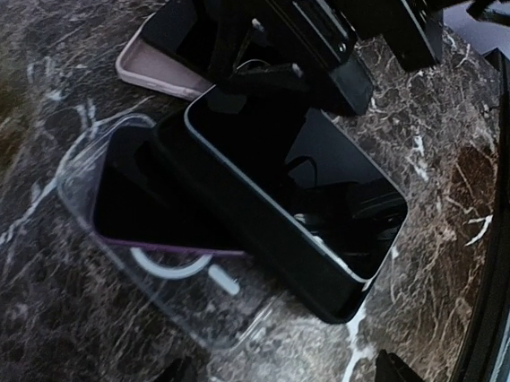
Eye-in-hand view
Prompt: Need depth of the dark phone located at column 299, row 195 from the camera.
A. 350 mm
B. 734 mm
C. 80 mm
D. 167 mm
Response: D.

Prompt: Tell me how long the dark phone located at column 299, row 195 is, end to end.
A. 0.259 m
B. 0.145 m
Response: B.

